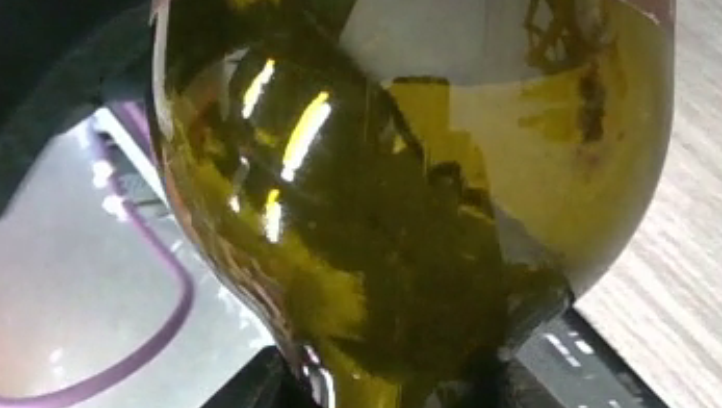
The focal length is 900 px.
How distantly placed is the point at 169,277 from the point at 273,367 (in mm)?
373

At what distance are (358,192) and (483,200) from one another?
14 mm

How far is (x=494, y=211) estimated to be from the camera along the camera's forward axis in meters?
0.105

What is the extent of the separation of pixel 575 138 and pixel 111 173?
43.6 centimetres

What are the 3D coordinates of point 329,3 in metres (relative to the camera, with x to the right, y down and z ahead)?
(-0.003, -0.022, 0.103)

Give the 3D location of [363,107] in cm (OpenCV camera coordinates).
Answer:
(0.0, -1.1, 10.3)

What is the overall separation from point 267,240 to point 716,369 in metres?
0.243

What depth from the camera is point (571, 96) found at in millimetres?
105

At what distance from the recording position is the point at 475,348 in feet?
0.371

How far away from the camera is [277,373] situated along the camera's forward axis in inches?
4.98

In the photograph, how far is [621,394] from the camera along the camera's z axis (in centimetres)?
32.7

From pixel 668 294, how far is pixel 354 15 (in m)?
0.242

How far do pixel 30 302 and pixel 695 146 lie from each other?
44.1 cm

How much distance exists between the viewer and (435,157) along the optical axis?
0.103m

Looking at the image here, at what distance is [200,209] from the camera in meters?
0.114

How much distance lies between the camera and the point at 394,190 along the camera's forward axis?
0.340ft

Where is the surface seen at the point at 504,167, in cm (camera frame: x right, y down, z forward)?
(1.7, -0.4, 10.4)

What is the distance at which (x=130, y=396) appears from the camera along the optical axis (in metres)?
0.529
